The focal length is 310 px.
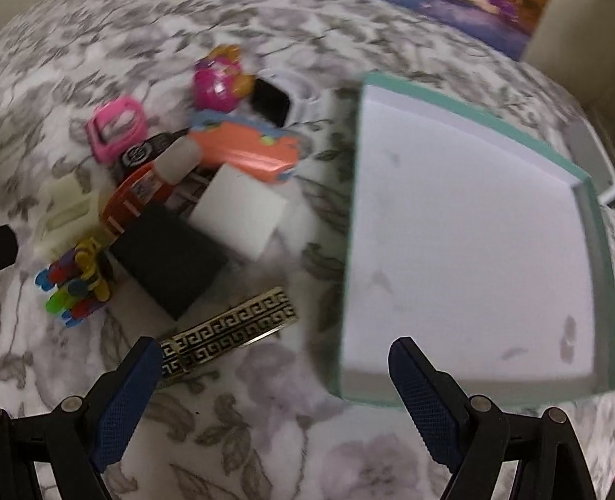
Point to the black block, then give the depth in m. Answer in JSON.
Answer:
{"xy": [170, 257], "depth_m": 0.138}

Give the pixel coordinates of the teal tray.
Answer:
[596, 232]

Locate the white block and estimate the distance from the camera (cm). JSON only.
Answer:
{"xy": [242, 212], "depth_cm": 15.6}

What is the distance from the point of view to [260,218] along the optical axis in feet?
0.524

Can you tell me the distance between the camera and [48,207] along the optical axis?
0.552 ft

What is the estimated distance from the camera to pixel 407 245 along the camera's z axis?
193mm

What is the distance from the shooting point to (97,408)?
59 millimetres

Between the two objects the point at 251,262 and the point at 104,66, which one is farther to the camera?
the point at 104,66

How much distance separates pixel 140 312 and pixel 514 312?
25.3 cm

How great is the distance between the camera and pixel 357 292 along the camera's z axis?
0.178m

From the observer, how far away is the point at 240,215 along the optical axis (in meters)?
0.156

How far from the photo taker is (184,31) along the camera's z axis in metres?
0.257

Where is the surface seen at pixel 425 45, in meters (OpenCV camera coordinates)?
(0.153, -0.251, 0.300)

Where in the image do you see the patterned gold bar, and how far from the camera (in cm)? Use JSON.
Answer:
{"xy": [229, 333], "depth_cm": 14.7}

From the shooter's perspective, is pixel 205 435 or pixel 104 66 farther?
pixel 104 66

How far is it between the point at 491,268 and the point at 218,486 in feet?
0.744

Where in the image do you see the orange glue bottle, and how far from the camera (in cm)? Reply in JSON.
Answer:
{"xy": [147, 188], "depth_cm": 14.9}

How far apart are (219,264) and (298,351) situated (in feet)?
0.212

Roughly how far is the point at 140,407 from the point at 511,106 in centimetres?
43.7

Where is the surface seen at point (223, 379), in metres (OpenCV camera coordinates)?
(-0.044, 0.070, 0.151)

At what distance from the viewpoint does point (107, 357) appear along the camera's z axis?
0.468ft

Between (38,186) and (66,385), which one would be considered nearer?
(66,385)
